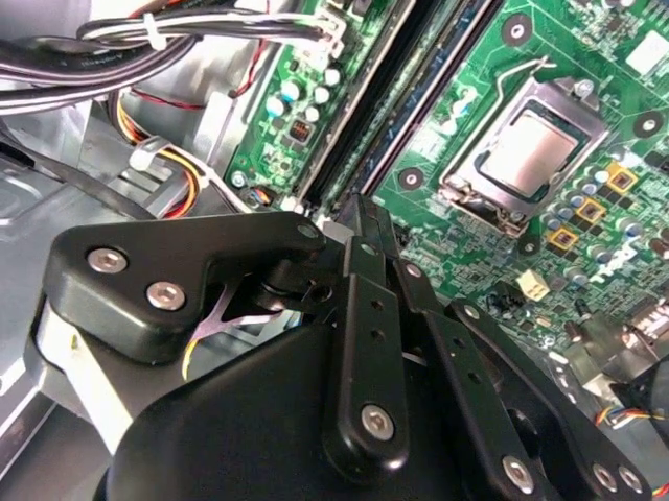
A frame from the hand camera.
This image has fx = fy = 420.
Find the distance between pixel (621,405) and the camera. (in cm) Approximately 21.9 cm
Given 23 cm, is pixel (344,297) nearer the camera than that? Yes
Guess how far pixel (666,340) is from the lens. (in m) Approximately 0.228 m
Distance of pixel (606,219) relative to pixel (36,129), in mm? Approximately 258 mm
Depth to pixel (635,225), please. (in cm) Approximately 20.0 cm
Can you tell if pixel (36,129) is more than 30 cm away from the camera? No
